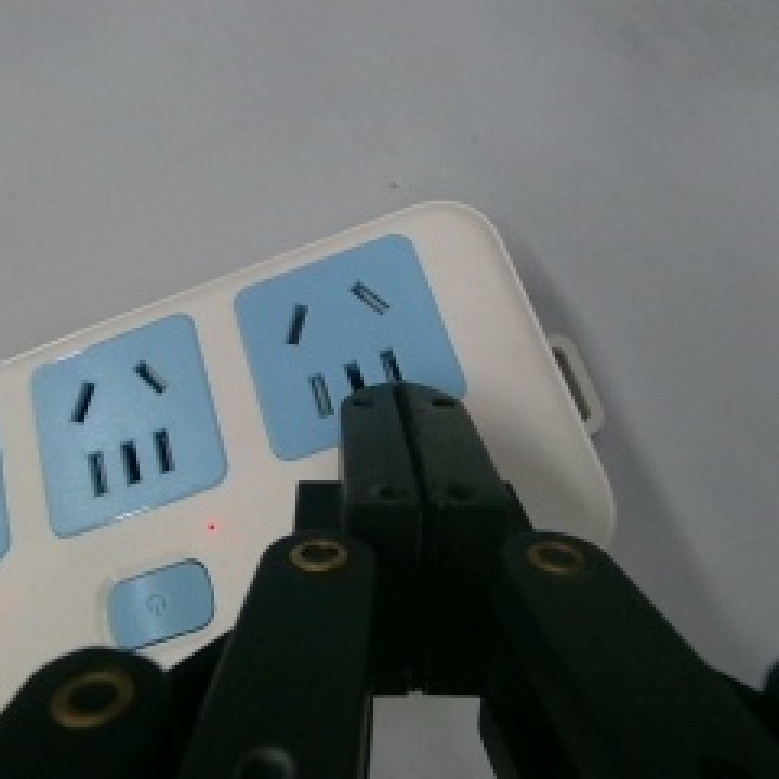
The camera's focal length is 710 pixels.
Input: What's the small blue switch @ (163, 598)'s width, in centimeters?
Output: 1.1 centimeters.
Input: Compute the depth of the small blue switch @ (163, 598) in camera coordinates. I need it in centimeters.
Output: 11.5 centimeters.
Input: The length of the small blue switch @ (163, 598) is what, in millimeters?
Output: 18 millimeters.
